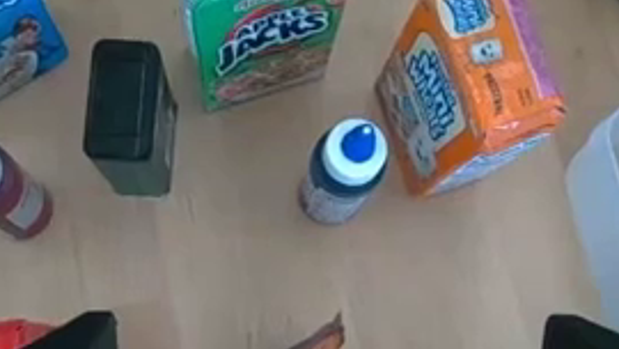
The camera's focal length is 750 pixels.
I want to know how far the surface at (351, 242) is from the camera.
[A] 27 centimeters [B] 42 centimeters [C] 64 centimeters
B
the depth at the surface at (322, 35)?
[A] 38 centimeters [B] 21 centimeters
A
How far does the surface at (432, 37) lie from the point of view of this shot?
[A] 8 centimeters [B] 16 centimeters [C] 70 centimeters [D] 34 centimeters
D
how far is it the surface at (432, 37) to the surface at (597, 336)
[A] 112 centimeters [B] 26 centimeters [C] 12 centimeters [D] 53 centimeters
B
